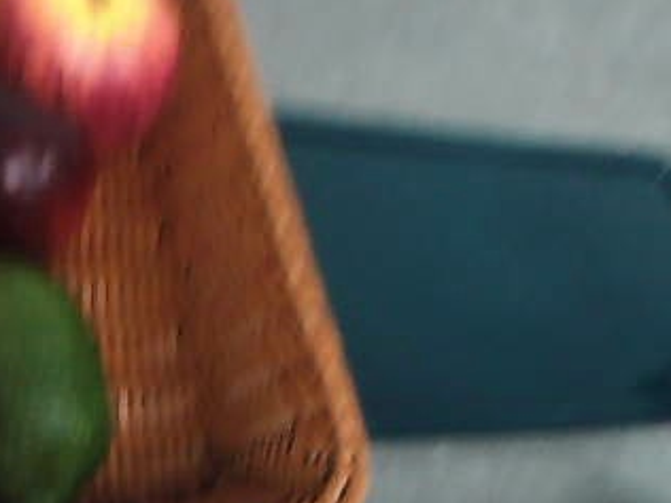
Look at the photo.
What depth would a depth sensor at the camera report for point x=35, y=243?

That's 0.326 m.

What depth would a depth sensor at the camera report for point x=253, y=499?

That's 0.315 m.

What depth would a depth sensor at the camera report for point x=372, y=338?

That's 0.407 m.

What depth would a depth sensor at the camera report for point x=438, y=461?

That's 0.394 m.

